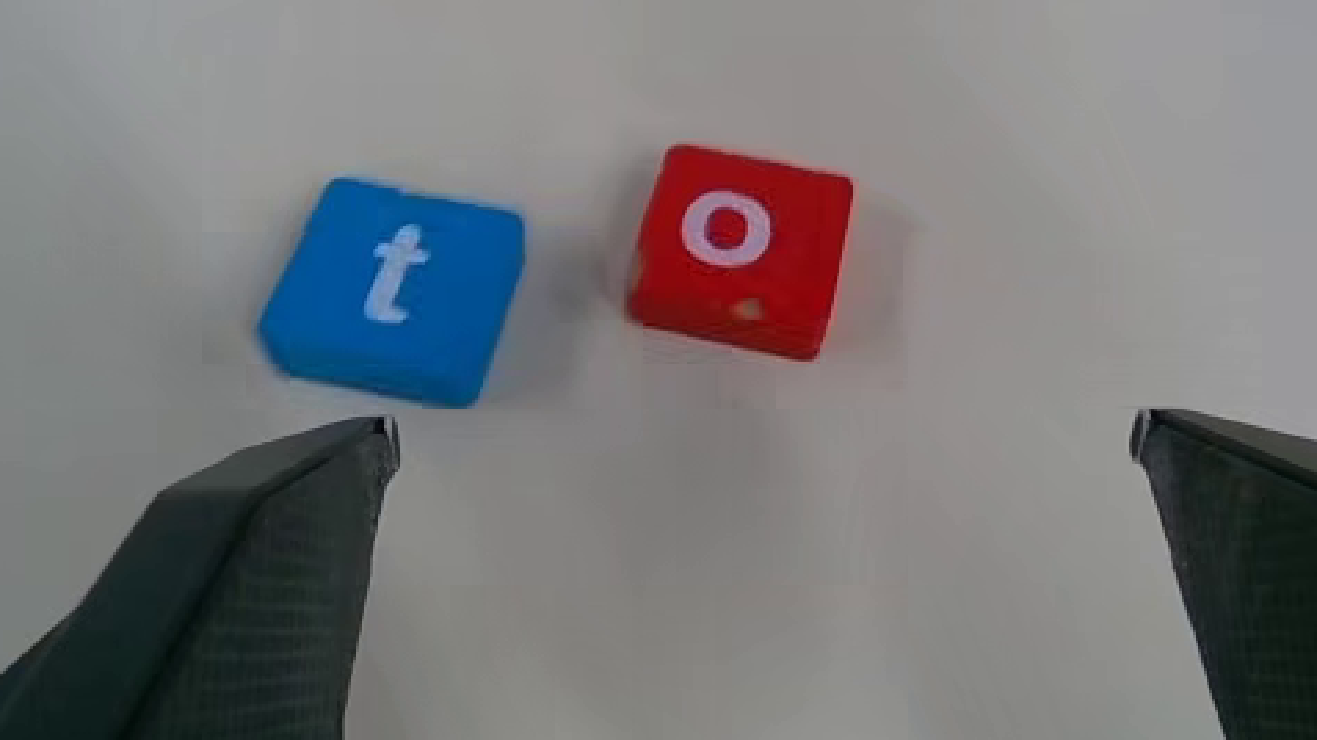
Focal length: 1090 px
Input: In a per-half count of items, which half's total, left or right, does the blue square plastic-looking block at x=396, y=288 not add to?
Output: right
Input: Someone told to hand over the right one of the red block at x=741, y=233 and the blue square plastic-looking block at x=396, y=288, as seen in this photo, gives the red block at x=741, y=233. Was that wrong?
Output: no
